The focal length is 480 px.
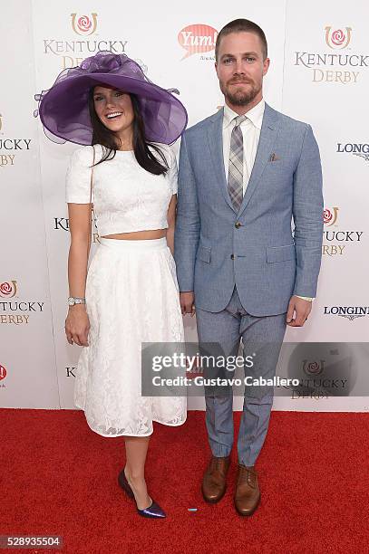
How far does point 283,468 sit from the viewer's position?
248cm

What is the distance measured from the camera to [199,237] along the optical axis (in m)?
2.15

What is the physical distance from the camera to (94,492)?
2316mm

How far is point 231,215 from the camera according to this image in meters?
1.97

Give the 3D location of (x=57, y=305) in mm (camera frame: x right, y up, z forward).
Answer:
(-773, -174, 2953)

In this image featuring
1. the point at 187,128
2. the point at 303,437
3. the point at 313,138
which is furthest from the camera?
the point at 303,437

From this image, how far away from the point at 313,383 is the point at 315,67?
1.85 metres

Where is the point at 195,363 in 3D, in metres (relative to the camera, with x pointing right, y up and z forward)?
(0.06, -0.51, 2.88)

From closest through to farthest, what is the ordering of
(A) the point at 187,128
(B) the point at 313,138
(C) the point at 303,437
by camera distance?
(B) the point at 313,138 → (A) the point at 187,128 → (C) the point at 303,437

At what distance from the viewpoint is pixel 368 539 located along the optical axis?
2.03 m

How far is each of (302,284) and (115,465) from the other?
1371 mm

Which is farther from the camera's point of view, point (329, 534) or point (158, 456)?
point (158, 456)

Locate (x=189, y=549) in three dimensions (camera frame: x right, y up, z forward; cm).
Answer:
(2, -112, 200)

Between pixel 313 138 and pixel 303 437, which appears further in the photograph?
pixel 303 437

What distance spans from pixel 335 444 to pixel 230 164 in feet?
5.57

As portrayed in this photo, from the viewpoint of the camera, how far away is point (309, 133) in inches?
75.8

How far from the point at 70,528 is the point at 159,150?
65.8 inches

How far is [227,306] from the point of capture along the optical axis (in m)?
2.08

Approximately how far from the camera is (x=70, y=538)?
2053 mm

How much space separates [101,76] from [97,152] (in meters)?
0.28

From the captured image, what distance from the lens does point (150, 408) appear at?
2.04 m

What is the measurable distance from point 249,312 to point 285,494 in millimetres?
937
